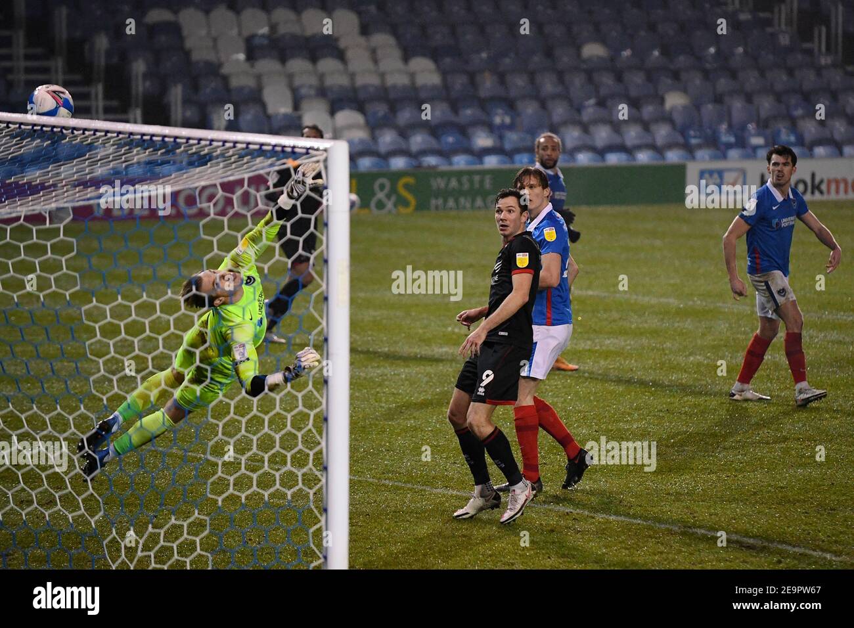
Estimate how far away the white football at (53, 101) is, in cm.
597.3
